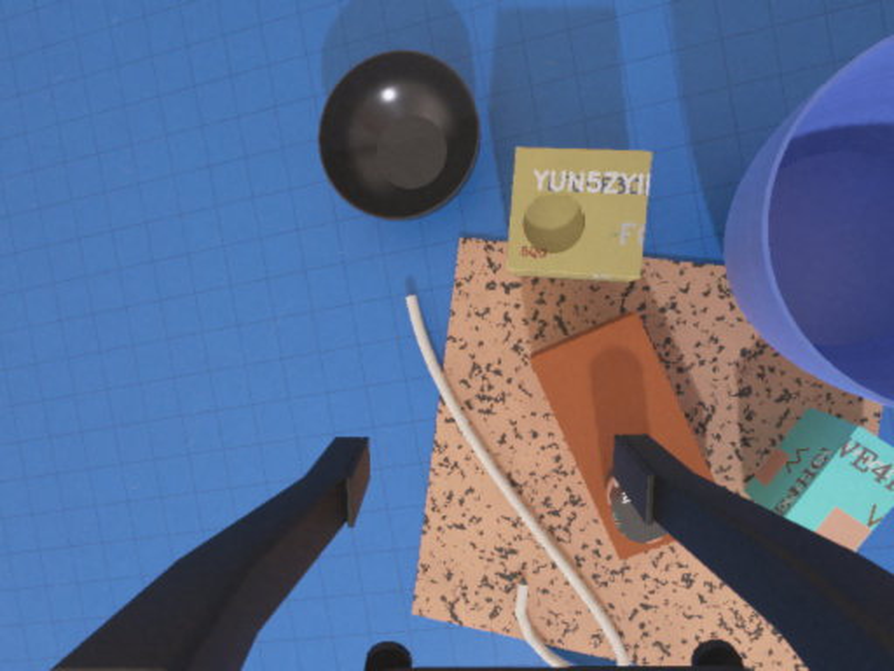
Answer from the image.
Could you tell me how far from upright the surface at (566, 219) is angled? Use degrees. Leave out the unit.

90

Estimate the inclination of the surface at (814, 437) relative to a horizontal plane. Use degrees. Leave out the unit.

90

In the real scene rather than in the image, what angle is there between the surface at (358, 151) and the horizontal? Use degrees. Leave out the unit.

36

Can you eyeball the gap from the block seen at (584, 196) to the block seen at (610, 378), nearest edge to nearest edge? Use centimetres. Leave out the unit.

2

